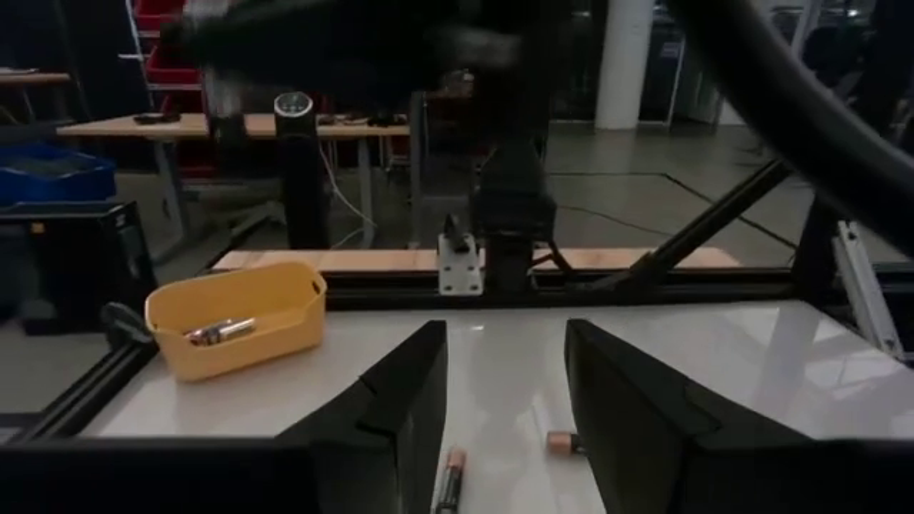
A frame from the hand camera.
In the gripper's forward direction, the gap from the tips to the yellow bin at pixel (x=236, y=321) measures 0.328 meters.
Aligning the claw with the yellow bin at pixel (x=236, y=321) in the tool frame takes 0.243 meters to the left and 0.166 meters down.
